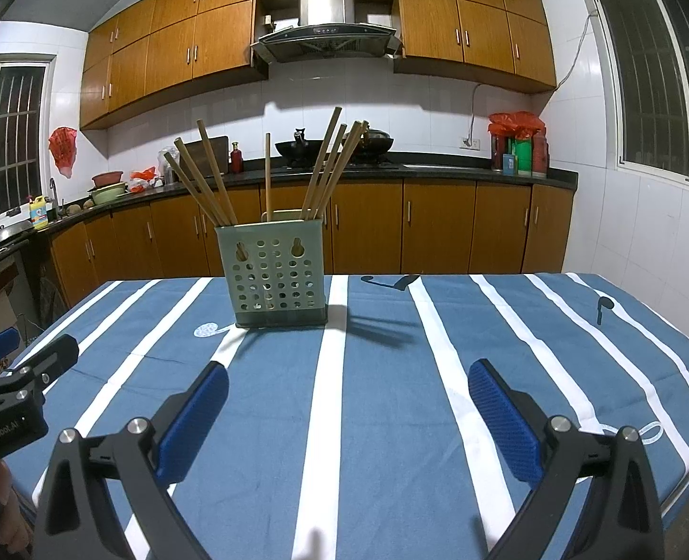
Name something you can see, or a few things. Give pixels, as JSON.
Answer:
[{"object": "chopsticks", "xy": [319, 163]}]

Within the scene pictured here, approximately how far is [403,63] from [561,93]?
1.107 metres

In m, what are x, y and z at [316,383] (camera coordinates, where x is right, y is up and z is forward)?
(-0.028, -0.104, 0.281)

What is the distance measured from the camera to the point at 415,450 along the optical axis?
0.658 feet

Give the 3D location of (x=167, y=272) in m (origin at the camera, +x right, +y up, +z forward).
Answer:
(-1.138, 0.049, 1.629)

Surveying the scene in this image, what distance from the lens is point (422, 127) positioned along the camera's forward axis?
1774 millimetres

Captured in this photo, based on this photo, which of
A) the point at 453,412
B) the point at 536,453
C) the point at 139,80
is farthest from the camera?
the point at 139,80

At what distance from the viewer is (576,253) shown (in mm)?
1418

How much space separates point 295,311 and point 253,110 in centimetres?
193.0

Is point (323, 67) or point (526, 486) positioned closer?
point (526, 486)

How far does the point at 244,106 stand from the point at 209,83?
0.330 metres

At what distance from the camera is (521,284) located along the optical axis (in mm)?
480

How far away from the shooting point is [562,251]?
5.021ft

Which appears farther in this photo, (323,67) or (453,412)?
(323,67)

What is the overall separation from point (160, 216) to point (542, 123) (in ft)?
8.602

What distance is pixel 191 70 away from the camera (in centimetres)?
128.8

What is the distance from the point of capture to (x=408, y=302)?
43.5 cm

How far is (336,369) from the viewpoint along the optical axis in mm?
301
